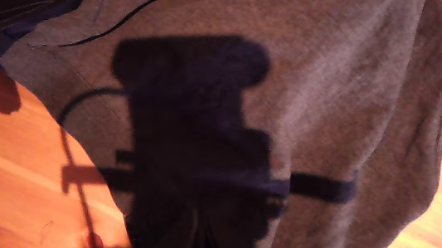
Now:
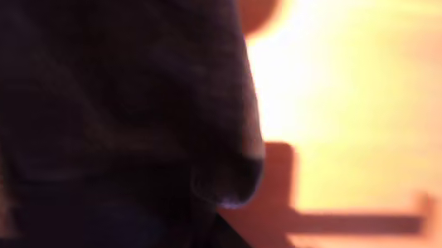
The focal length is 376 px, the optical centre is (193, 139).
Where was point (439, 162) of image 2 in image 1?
out of view
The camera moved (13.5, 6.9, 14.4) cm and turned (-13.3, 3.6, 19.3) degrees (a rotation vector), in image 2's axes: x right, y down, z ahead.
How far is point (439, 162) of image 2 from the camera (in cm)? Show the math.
Match in image 1: out of view, so can't triangulate
Estimated depth: about 13.5 cm
